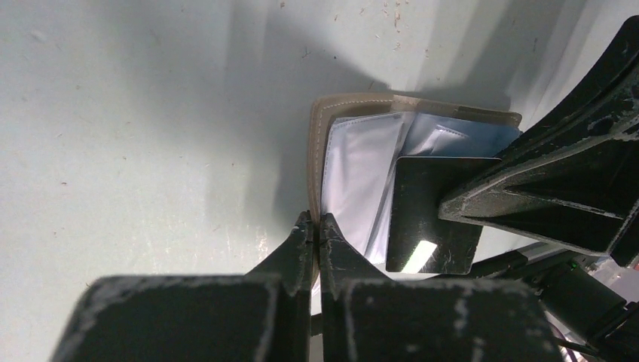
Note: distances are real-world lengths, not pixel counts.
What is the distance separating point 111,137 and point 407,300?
0.388 ft

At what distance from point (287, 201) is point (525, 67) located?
158mm

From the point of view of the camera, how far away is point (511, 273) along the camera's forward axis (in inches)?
13.04

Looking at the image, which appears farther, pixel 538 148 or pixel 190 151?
pixel 538 148

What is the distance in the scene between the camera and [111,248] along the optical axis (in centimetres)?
13.4

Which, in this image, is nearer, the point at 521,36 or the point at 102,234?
the point at 102,234

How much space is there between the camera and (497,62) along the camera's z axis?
17.6 centimetres

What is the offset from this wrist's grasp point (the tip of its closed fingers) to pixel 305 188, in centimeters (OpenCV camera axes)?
(-0.7, -1.6, 1.3)

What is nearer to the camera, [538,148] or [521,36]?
[538,148]

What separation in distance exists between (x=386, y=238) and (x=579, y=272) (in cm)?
31.2

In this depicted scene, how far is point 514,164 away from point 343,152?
0.281ft

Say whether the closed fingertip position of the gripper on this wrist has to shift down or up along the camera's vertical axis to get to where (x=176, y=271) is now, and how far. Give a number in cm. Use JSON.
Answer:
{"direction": "down", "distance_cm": 2.4}

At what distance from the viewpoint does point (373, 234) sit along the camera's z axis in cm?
18.4

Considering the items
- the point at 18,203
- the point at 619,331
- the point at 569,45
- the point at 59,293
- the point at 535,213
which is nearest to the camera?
the point at 18,203

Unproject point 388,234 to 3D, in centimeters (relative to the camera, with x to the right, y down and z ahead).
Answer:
(3.9, 3.1, 18.9)

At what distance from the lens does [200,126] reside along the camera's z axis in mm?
124

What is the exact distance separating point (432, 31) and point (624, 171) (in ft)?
0.350

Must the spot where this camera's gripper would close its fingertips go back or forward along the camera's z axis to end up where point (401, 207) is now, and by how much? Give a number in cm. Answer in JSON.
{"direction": "forward", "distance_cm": 3.0}

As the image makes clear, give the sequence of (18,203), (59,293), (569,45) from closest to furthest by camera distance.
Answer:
(18,203) < (59,293) < (569,45)

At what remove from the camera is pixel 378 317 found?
0.032 meters

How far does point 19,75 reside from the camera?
0.309 ft

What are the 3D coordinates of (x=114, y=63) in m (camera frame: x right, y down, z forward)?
(-0.066, -0.038, 0.102)

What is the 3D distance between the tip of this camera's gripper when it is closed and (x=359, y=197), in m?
0.026

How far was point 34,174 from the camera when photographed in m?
0.108

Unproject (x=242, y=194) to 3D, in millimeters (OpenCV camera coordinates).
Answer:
(-36, 6, 148)

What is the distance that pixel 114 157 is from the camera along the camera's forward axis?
0.117 metres

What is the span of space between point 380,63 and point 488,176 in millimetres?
80
